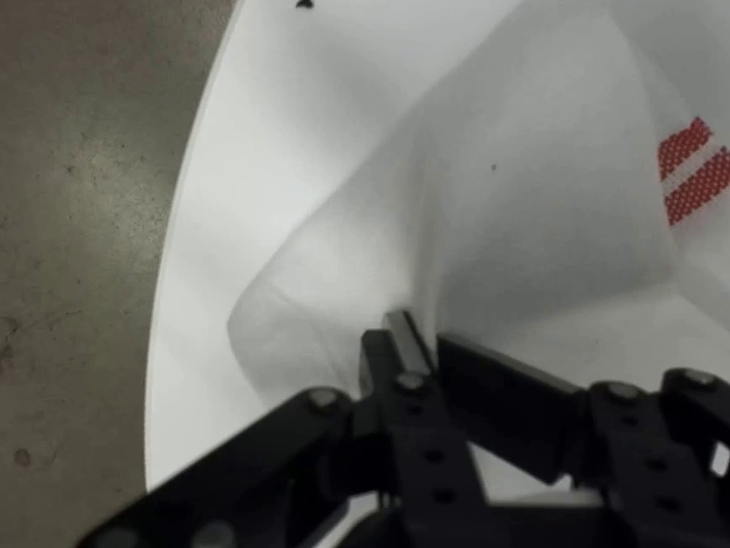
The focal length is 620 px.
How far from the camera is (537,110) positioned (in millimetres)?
178

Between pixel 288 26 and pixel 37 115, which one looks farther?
pixel 37 115

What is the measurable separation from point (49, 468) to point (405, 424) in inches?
46.18

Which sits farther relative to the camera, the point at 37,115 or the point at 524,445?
the point at 37,115

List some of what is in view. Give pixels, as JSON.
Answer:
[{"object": "dark crumb", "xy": [303, 2]}]

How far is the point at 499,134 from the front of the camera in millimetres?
176

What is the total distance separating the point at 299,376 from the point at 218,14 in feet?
2.719

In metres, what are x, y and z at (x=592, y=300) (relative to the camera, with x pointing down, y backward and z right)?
(0.008, -0.186, 0.065)

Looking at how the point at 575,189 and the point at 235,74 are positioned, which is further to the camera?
the point at 235,74

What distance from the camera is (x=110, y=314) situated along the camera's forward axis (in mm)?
994

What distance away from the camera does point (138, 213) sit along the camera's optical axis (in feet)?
3.118

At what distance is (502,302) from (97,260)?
925 millimetres

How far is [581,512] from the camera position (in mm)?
95

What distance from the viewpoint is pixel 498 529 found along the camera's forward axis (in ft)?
0.266

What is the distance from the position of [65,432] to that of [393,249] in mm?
1073

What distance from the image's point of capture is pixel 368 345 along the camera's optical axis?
0.484 feet

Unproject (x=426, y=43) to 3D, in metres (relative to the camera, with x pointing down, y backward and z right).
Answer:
(-0.074, -0.202, 0.019)

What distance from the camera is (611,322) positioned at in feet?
0.608
